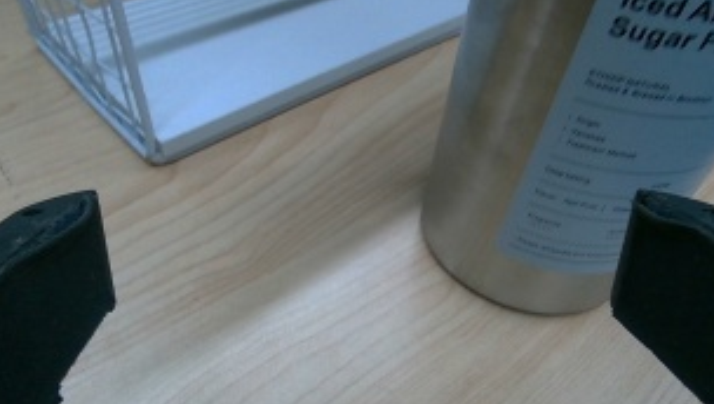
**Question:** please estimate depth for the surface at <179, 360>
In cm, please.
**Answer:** 18 centimeters.

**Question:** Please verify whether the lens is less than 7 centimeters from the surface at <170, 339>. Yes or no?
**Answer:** No.

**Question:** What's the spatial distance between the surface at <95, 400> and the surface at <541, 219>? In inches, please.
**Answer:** 6 inches.

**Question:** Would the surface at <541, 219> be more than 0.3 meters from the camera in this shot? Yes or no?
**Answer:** No.

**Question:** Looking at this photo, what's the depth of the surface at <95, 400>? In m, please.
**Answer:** 0.16 meters.

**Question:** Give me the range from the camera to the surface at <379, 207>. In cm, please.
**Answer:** 24 centimeters.

